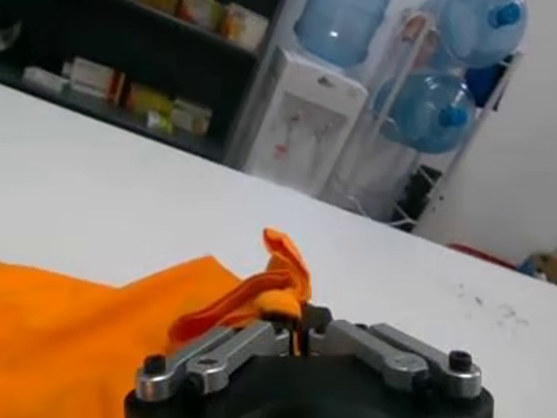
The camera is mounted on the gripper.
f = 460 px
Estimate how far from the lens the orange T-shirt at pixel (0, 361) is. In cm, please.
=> I'd say 26.2 cm.
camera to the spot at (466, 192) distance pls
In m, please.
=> The spot at (466, 192) sits about 2.135 m away.
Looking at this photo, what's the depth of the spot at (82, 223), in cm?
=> The camera is 41.5 cm from the spot at (82, 223).
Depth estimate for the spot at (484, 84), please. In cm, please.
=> Depth: 160.2 cm.
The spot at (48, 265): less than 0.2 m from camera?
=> no
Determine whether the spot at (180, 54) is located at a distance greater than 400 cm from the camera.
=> no
